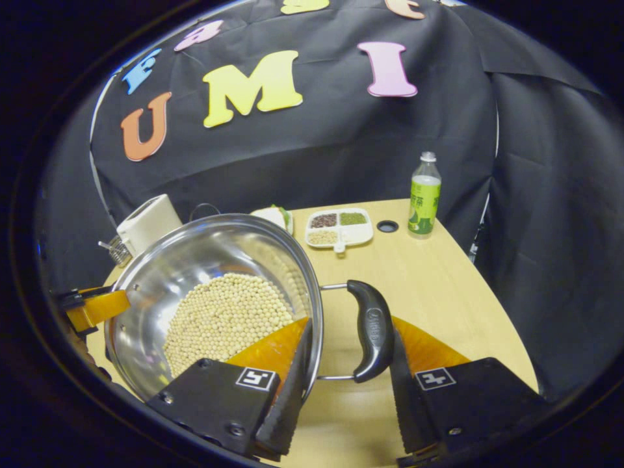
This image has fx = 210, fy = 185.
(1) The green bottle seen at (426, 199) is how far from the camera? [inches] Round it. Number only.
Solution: 15
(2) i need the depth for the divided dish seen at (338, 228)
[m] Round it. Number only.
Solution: 0.52
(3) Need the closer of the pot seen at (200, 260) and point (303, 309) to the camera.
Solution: point (303, 309)
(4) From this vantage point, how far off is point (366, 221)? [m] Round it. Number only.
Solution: 0.52
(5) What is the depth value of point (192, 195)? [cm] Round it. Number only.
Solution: 77
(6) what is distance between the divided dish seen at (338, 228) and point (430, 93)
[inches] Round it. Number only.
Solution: 28
